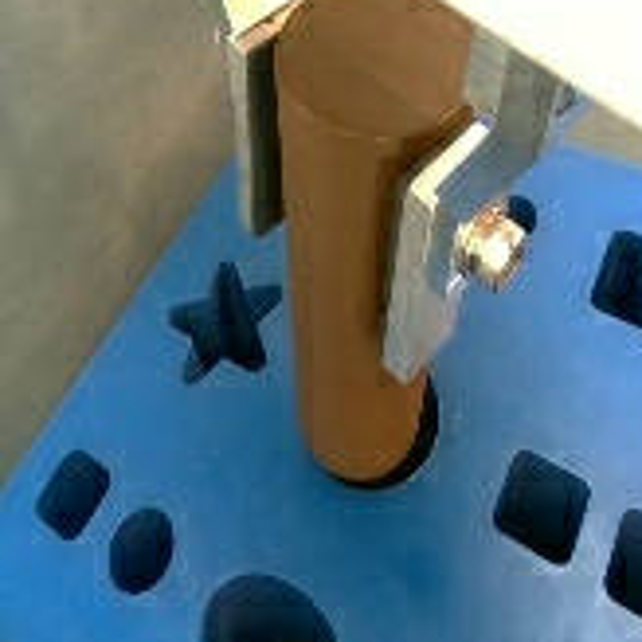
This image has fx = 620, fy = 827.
Query: Camera distance of the peg seen at (362, 240) in centimeters?
Result: 13.9 cm
Query: Is the star seen at (225, 319) in front of the board seen at (162, 475), as seen from the camera? Yes or no?
Result: no
Query: As seen in the photo, which lies farther from the camera: pixel (636, 600) or pixel (60, 162)?
Result: pixel (60, 162)
Query: I want to know how far pixel (510, 162) is from the camera. [centimeters]
Result: 11.4 cm
Query: In this image, is pixel (381, 624) over 42 cm away from the camera? Yes or no?
Result: no
Query: How much distance separates the camera from pixel (170, 178) in centimeters?
Result: 31.7 cm
Query: distance from camera to pixel (84, 483) in centimeters?
Result: 22.1 cm
